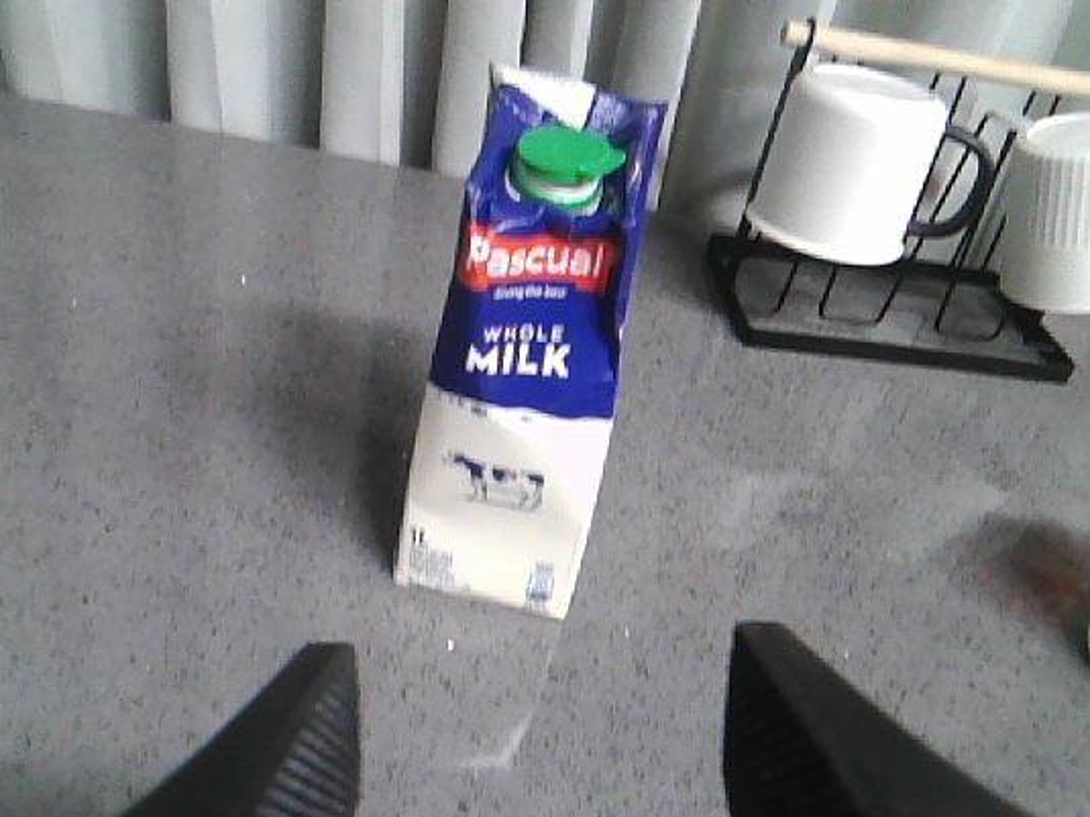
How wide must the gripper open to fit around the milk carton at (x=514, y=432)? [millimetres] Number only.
62
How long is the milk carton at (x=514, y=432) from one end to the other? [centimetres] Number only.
20.5
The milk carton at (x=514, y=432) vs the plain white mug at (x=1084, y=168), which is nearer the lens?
milk carton
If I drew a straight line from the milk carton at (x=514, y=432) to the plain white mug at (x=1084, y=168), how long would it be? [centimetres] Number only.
40.5
